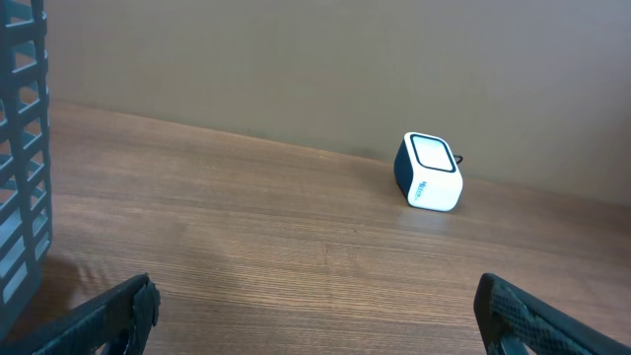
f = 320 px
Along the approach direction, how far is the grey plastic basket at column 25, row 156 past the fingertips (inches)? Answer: Something like 4.2 inches.
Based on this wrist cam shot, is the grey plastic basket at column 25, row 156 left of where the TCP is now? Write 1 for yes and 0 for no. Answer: 1
